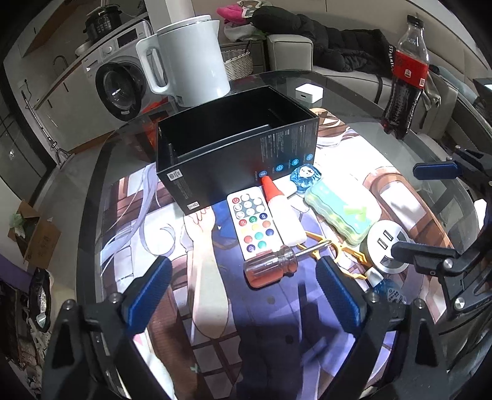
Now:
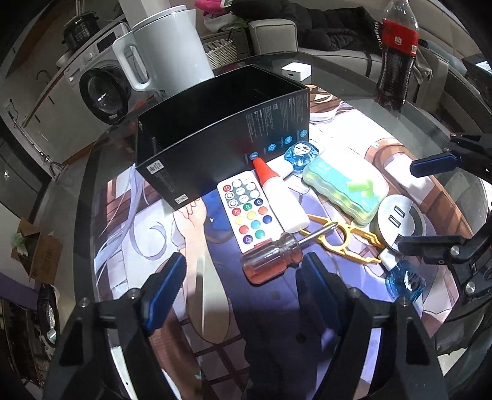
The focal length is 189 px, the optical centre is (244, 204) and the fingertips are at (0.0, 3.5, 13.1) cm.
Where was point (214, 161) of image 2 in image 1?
[226, 175]
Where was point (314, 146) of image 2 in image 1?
[318, 169]
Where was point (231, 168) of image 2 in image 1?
[241, 183]
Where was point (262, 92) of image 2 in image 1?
[275, 113]
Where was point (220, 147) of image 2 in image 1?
[233, 163]
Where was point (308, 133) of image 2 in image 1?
[314, 156]
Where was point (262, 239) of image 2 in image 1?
[263, 249]
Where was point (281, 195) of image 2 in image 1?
[284, 212]
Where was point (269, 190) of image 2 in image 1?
[274, 206]
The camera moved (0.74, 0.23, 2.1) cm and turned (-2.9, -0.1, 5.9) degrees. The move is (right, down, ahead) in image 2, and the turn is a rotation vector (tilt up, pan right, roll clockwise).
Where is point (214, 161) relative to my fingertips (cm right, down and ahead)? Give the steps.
Match in image 1: (226, 175)
Lens distortion: small
Without the rotation = (226, 175) rotated by (2.9, 0.1, -5.9) degrees = (223, 167)
Parallax in x = 223 - 214 = 9 px, too small to triangulate
Depth by eye ≈ 17.2 cm
Right of the camera = (x - centre x) · depth / focal length = (214 - 244) · 17.2 / 189 = -2.7 cm
Down from the camera = (y - centre y) · depth / focal length = (161 - 204) · 17.2 / 189 = -3.9 cm
Offset = (right, down, depth) - fingertips = (-2.7, -3.9, 17.2) - (0.0, 3.5, 13.1) = (-2.7, -7.4, 4.1) cm
Between the fingers? no
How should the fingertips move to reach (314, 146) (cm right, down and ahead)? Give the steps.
Match in image 1: (318, 169)
Lens distortion: small
Without the rotation = (318, 169) rotated by (2.9, 0.1, -5.9) degrees = (315, 151)
Parallax in y = 151 - 146 = 5 px, too small to triangulate
Depth by eye ≈ 18.8 cm
Right of the camera ≈ 7.5 cm
Down from the camera ≈ -6.3 cm
Offset = (right, down, depth) - fingertips = (7.5, -6.3, 18.8) - (0.0, 3.5, 13.1) = (7.5, -9.8, 5.7) cm
Between the fingers? no
